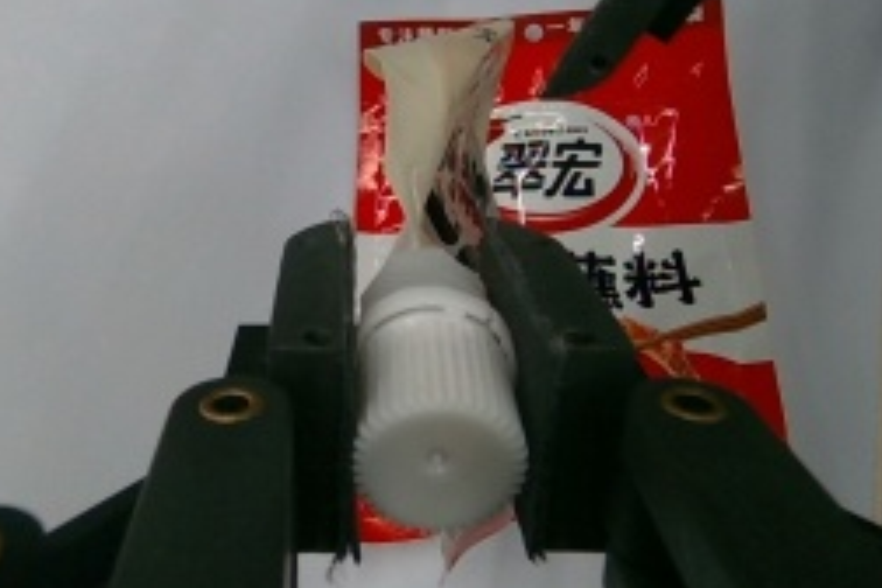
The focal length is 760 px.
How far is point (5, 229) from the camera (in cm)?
35.3
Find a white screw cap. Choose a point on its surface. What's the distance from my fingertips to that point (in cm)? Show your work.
Where the fingertips would meet: pixel (405, 291), depth: about 11.4 cm
White screw cap: pixel (439, 442), depth: about 8.0 cm
Forward = object depth - fingertip depth = 8.0 - 11.4 = -3.4 cm
Right of the fingertips: about 0.1 cm
Down from the fingertips: about 1.4 cm
Distance = sqrt(forward^2 + right^2 + down^2) = sqrt((-3.4)^2 + 0.1^2 + 1.4^2) = 3.7 cm
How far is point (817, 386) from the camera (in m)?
0.272
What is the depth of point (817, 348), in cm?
27.7
